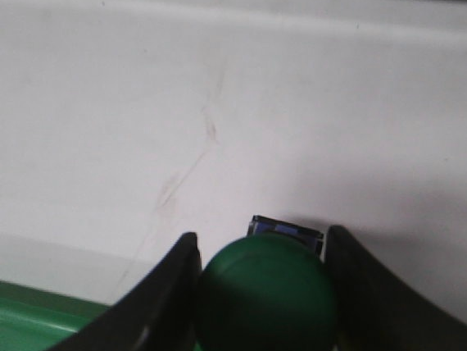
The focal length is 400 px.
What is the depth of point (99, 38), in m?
0.24
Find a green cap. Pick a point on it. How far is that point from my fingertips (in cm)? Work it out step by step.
Where the fingertips would meet: at (270, 261), depth: about 11.7 cm
Green cap: at (266, 303), depth: about 10.0 cm
Ahead = object depth - fingertip depth = 10.0 - 11.7 = -1.7 cm
Right of the fingertips: about -0.1 cm
Down from the fingertips: about 0.6 cm
Total distance = sqrt(ahead^2 + right^2 + down^2) = sqrt((-1.7)^2 + (-0.1)^2 + 0.6^2) = 1.8 cm
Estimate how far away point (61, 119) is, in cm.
23.2
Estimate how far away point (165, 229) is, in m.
0.21
